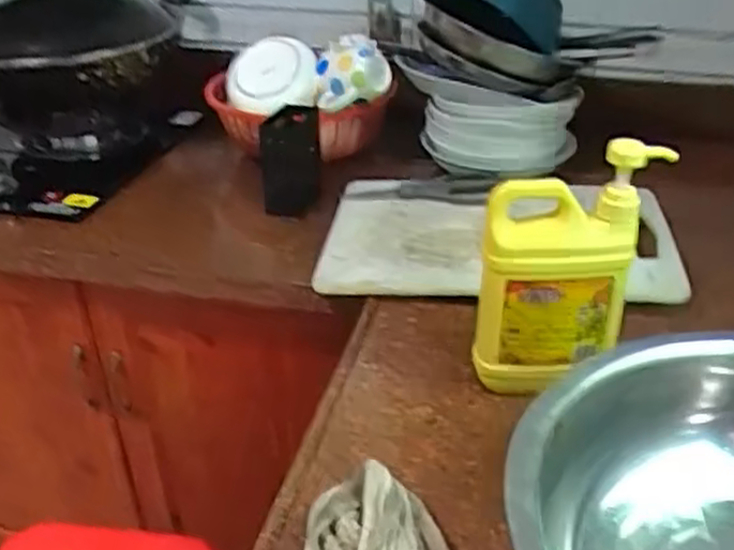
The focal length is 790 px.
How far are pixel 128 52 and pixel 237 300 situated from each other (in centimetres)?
42.0

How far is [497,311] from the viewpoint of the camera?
679 millimetres

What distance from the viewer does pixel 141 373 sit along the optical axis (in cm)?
107.6

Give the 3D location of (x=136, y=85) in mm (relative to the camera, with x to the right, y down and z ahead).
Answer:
(-328, -270, 1146)

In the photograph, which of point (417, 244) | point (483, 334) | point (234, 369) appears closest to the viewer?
point (483, 334)

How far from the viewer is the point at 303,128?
1032mm

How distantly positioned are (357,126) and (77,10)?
46.4cm

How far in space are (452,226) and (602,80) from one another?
0.45m

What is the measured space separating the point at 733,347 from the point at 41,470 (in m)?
1.04

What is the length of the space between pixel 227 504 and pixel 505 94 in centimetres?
72.1

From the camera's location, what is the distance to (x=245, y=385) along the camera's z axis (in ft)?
3.40

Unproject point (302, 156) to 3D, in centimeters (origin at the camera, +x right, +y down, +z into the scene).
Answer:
(-8.4, -15.4, 104.5)

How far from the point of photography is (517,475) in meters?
0.50

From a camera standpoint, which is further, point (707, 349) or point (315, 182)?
point (315, 182)

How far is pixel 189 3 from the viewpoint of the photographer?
126.2 centimetres

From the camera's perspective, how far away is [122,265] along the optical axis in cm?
95.8

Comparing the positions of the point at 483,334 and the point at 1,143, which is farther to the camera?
the point at 1,143

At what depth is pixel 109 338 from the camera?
104.9cm

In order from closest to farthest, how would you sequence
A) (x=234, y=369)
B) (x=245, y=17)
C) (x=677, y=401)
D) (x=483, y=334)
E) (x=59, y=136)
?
(x=677, y=401), (x=483, y=334), (x=234, y=369), (x=59, y=136), (x=245, y=17)

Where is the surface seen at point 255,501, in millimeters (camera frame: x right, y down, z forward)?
(-169, 343, 1178)

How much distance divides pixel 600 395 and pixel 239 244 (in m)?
0.57

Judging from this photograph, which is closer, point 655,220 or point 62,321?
point 655,220

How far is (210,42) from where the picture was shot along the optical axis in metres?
1.25
